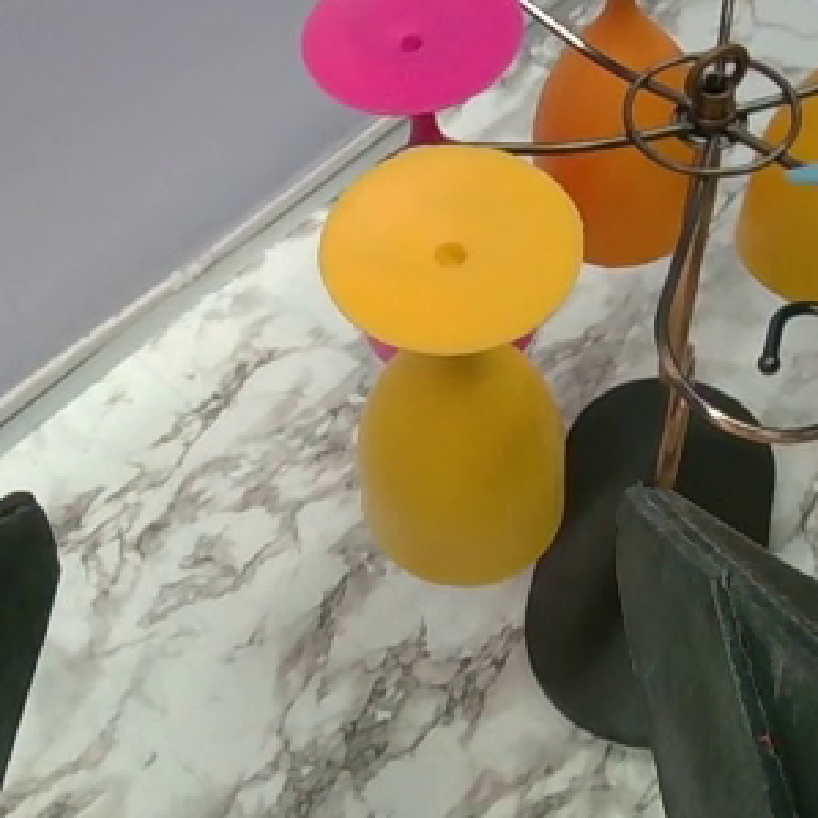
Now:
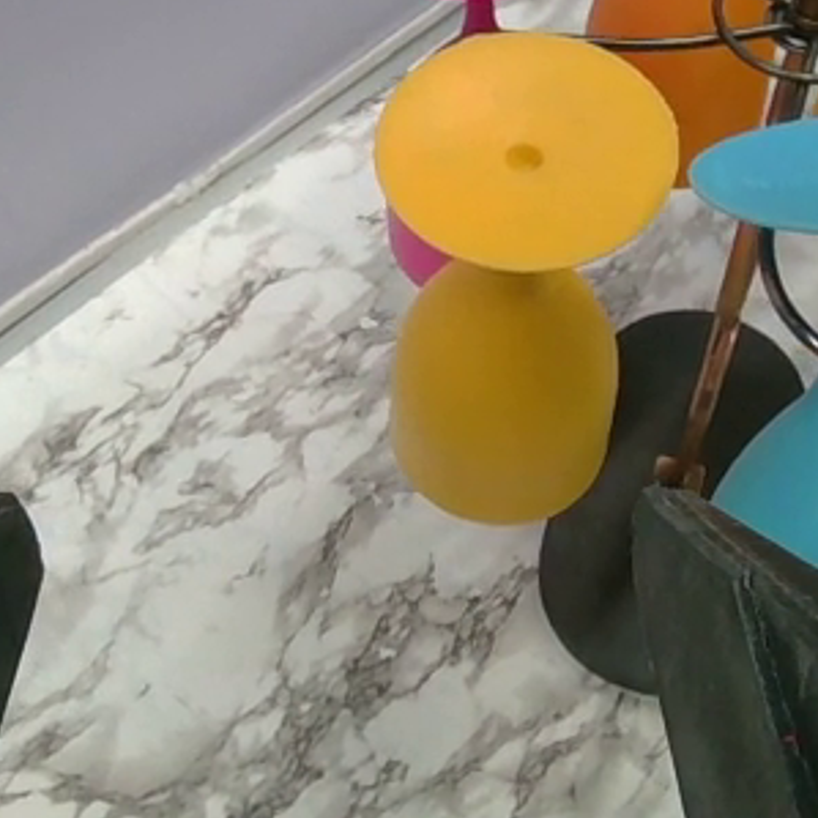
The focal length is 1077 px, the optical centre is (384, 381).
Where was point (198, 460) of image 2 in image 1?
[198, 535]
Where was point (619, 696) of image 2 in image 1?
[607, 749]
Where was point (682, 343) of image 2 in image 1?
[646, 411]
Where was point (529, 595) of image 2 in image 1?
[517, 654]
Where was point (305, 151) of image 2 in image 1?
[293, 237]
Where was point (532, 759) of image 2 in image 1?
[525, 813]
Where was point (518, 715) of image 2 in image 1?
[511, 771]
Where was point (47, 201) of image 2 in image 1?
[50, 293]
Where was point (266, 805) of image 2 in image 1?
out of view
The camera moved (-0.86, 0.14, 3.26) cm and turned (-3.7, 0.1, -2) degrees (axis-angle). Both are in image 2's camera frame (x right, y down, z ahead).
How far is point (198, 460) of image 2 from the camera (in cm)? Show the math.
Match in image 1: (198, 535)
Lens distortion: small
Corrected for the turn = (198, 535) rotated by (3.7, -0.1, 2) degrees = (193, 458)
Parallax in x = 193 - 198 = -5 px, too small to triangulate
Estimated depth ≈ 62.1 cm
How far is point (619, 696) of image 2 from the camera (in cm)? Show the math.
Match in image 1: (607, 749)
Lens distortion: small
Corrected for the turn = (607, 749) rotated by (3.7, -0.1, 2) degrees = (589, 680)
Parallax in x = 589 - 619 = -30 px
Pixels from centre = 589 - 384 = 205 px
Depth = (focal length × move right - pixels from centre × move ahead) / parallax = (1077 × (-0.86) - 205 × 3.26) / (-30) = (-926.22 - 668.3) / (-30) = -1594.52 / (-30) = 53.2 cm
